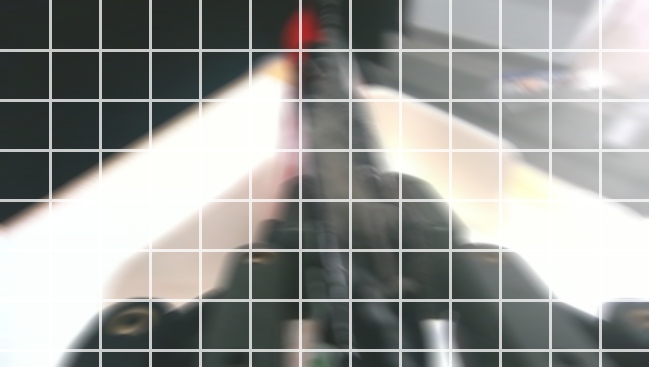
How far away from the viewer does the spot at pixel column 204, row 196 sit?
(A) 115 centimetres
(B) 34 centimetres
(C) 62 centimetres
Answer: (B)
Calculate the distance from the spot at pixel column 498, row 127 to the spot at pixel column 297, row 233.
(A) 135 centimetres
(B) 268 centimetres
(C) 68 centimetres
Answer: (A)
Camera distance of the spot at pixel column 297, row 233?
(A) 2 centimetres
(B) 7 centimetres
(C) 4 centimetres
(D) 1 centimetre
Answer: (B)
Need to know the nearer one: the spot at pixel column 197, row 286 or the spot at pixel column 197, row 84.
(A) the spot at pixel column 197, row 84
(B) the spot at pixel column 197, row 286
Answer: (B)
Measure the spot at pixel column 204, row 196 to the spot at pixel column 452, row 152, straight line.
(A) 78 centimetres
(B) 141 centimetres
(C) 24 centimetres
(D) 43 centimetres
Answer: (C)
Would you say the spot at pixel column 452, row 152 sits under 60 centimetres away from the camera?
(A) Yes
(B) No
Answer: (A)
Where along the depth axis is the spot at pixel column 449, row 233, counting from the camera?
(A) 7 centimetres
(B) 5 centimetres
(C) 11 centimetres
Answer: (A)
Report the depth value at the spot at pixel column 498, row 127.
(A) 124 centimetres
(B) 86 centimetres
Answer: (A)
